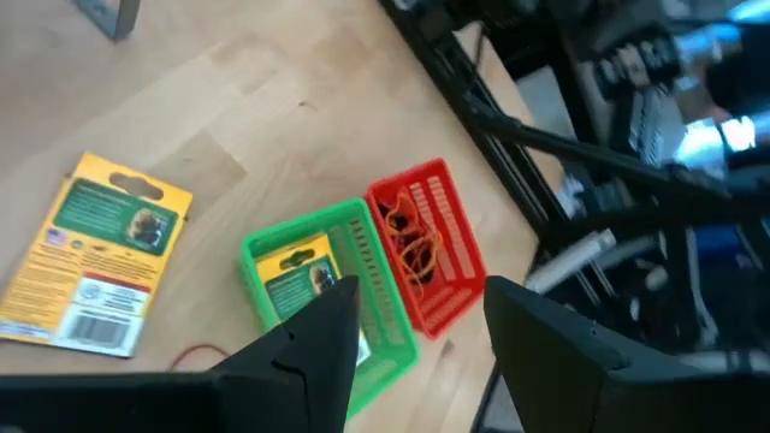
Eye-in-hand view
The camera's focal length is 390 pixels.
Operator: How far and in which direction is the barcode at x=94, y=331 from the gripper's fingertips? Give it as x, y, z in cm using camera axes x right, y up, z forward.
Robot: [-18.7, -4.7, 12.3]
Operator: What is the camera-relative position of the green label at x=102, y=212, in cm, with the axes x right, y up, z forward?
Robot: [-18.3, 0.6, 24.7]
